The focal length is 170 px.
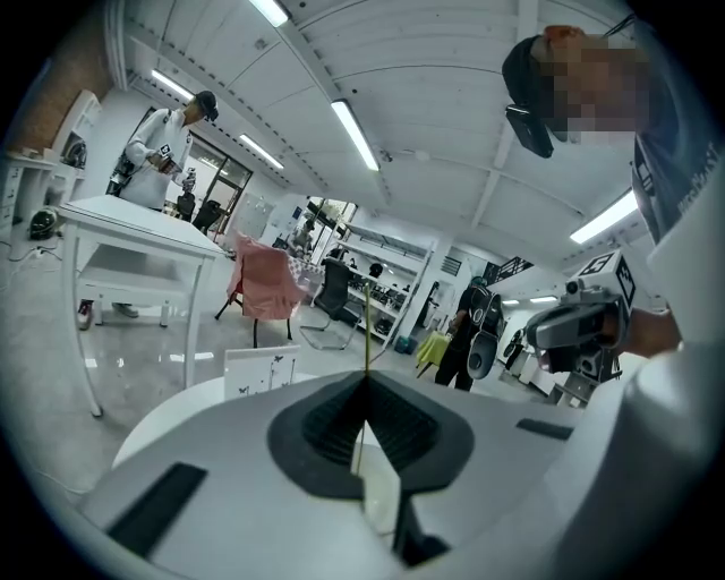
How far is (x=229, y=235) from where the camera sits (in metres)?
3.794

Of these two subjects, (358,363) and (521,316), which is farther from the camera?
(521,316)

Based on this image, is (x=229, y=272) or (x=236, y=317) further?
(x=229, y=272)

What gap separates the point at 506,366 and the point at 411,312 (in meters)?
3.396

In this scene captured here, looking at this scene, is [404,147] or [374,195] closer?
[404,147]

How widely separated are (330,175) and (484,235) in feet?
11.691

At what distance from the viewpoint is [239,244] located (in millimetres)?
1090

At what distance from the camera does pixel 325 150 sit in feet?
8.595

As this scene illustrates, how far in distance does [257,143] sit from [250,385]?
4238 mm

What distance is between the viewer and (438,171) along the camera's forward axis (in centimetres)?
214.7

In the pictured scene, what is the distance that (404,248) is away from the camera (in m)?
3.247

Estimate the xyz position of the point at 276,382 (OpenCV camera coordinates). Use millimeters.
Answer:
(-102, 111, 175)

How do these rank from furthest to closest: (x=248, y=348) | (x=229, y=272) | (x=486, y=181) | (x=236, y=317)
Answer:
(x=229, y=272), (x=486, y=181), (x=236, y=317), (x=248, y=348)

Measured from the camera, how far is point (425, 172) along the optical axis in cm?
231.2

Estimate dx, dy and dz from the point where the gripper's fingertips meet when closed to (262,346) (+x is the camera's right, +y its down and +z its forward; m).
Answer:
(-0.900, 0.455, 1.231)

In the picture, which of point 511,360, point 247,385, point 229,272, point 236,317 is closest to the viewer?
point 247,385

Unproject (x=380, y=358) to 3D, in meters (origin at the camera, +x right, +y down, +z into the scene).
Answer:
(0.243, 1.013, 2.362)

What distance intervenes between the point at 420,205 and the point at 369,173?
127.5 cm

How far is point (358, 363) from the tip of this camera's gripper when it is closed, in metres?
1.956

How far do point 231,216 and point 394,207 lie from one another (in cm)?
427.9

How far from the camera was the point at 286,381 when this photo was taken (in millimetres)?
184

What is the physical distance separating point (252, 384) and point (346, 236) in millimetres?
4020

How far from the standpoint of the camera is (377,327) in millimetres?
2916

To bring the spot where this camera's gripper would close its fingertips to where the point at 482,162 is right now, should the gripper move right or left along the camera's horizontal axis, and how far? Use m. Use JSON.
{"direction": "right", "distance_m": 1.472}

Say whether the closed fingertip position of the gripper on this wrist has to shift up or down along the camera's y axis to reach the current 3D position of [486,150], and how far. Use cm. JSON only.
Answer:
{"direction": "up", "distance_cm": 164.9}

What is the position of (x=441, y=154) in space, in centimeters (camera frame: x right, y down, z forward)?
(103.3, -178.2, 180.3)

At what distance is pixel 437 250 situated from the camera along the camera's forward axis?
3.133 meters
